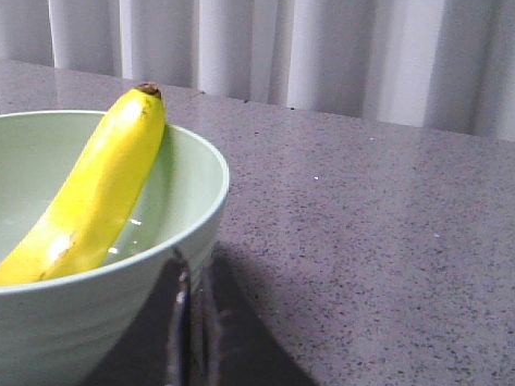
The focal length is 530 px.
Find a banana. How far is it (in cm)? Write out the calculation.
Position in the image: (70, 240)
Opposite edges: (62, 186), (119, 232)
Size in pixels = sqrt((119 - 62)^2 + (232 - 186)^2) = 73 px
True size ≈ 4.2 cm
Depth = focal length * true size / size in pixels = 530 * 4.2 / 73 = 30.5 cm
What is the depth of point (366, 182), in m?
0.48
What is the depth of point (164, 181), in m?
0.33
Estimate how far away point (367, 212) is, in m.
0.43
